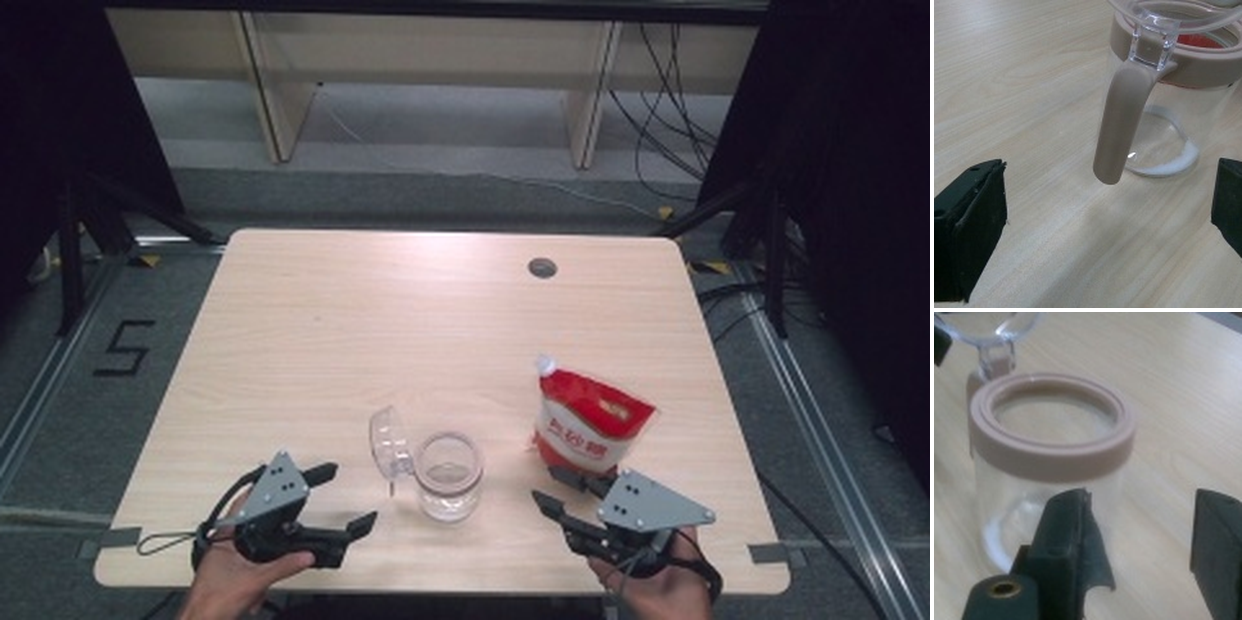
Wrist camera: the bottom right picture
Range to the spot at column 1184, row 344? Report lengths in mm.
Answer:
551mm.
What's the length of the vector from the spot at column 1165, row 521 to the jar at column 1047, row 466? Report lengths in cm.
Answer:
13.4cm.
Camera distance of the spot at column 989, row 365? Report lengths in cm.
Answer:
21.9cm.
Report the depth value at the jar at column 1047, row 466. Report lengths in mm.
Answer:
172mm.
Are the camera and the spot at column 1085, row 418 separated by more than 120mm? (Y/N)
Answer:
Y.
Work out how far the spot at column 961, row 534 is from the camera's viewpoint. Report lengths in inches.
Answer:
9.9in.
